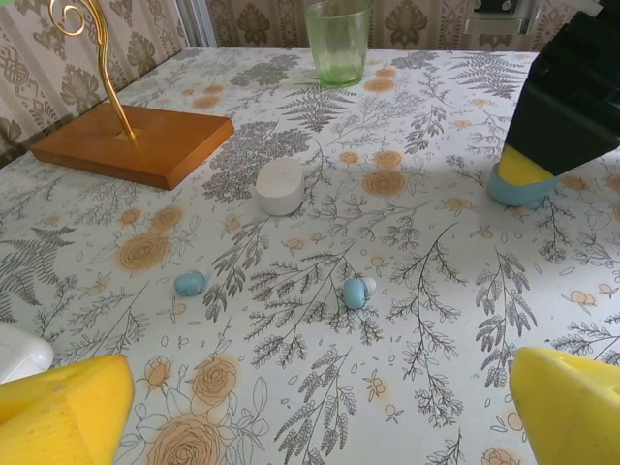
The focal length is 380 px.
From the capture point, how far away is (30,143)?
49.2 cm

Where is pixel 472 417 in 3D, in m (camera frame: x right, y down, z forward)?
(0.085, 0.098, 0.199)

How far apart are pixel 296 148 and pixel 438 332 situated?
25.1 centimetres

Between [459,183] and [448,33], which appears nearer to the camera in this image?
[459,183]

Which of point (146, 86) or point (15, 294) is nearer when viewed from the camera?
point (15, 294)

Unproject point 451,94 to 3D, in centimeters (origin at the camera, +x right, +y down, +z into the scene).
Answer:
(17.1, -17.1, 46.4)

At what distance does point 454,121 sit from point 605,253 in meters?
0.21

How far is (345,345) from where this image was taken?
0.777 ft

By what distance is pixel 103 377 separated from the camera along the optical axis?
0.262 feet

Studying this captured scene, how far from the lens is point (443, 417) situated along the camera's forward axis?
0.20m

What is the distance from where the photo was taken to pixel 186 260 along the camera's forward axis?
1.003 feet

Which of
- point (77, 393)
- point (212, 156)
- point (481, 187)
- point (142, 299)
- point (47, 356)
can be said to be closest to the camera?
point (77, 393)

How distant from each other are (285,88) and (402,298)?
0.38m

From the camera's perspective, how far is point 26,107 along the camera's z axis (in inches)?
18.92

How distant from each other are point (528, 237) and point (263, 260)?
0.666ft

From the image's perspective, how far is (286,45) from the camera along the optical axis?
704 millimetres

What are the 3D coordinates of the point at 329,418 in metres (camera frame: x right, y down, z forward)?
(0.009, 0.102, 0.206)

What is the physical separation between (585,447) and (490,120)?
1.335ft

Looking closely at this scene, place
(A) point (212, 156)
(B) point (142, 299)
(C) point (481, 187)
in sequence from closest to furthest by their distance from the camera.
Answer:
(B) point (142, 299) < (C) point (481, 187) < (A) point (212, 156)

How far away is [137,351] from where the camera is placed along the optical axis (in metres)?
0.25

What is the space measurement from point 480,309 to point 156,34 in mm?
692

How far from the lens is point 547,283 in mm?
254

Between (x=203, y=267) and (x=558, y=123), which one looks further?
(x=203, y=267)
